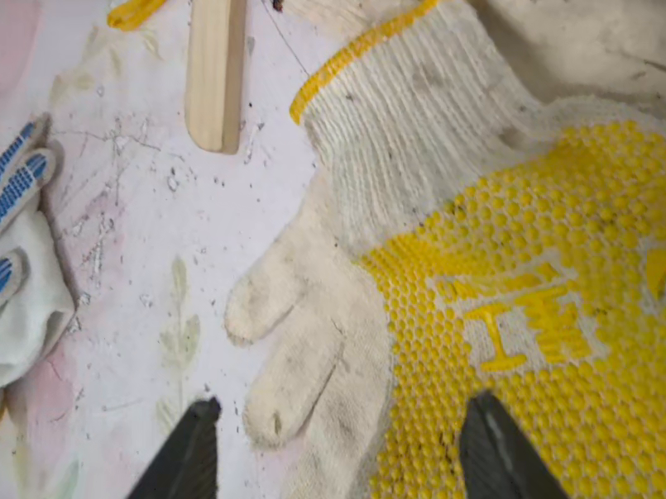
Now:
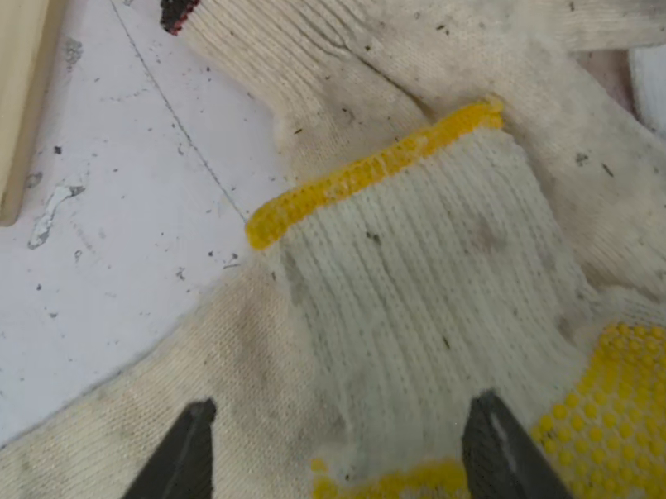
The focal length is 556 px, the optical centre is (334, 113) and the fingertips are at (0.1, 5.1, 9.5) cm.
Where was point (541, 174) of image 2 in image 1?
[506, 20]
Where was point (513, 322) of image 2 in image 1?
[453, 138]
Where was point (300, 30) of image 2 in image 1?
out of view
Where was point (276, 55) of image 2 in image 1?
[332, 2]
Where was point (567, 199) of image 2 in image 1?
[537, 33]
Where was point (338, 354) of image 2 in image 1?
[340, 179]
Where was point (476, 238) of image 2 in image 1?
[419, 82]
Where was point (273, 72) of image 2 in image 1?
[333, 14]
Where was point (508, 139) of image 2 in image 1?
[460, 1]
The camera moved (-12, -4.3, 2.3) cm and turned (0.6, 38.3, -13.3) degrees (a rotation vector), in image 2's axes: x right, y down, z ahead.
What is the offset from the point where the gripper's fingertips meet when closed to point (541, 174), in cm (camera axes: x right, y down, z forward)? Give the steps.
Match in image 1: (506, 20)
Lens distortion: small
Without the rotation = (506, 20) rotated by (-0.6, -38.3, 13.3) degrees = (140, 23)
Disparity in x = 140 - 541 = -401 px
Pixels from centre = 140 - 334 = -194 px
Depth = (focal length * move right - pixels from centre * move ahead) / disparity = (556 * (-12) - (-194) * 2.3) / (-401) = (-6672 - (-446.2)) / (-401) = -6225.8 / (-401) = 15.5 cm
Right of the camera = (x - centre x) * depth / focal length = (541 - 334) * 15.5 / 556 = 5.8 cm
Down from the camera = (y - centre y) * depth / focal length = (174 - 113) * 15.5 / 556 = 1.7 cm
Offset = (right, down, depth) - fingertips = (5.8, 1.7, 15.5) - (0.1, 5.1, 9.5) = (5.7, -3.4, 6.0) cm
Between the fingers? no
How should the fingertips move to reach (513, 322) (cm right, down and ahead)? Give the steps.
Match in image 1: (453, 138)
Lens distortion: small
Without the rotation = (453, 138) rotated by (-0.6, -38.3, 13.3) degrees = (53, 128)
Disparity in x = 53 - 513 = -460 px
Pixels from centre = 53 - 334 = -281 px
Depth = (focal length * move right - pixels from centre * move ahead) / disparity = (556 * (-12) - (-281) * 2.3) / (-460) = (-6672 - (-646.3)) / (-460) = -6025.7 / (-460) = 13.1 cm
Right of the camera ≈ 4.2 cm
Down from the camera ≈ 4.6 cm
Offset = (right, down, depth) - fingertips = (4.2, 4.6, 13.1) - (0.1, 5.1, 9.5) = (4.1, -0.5, 3.6) cm
Between the fingers? no
